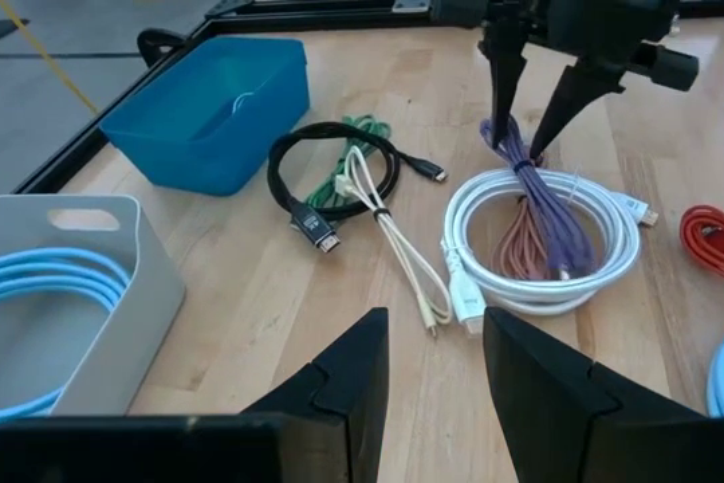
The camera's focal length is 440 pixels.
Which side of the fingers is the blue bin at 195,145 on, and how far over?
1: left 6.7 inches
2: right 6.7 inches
1

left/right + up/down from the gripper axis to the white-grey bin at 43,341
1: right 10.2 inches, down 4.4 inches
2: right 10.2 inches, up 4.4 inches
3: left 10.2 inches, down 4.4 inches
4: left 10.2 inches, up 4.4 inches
3

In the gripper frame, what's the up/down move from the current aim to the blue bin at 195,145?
up 0.5 inches

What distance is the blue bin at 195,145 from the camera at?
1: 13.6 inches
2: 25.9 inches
1

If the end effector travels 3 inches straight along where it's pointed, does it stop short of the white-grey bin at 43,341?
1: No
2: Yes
2

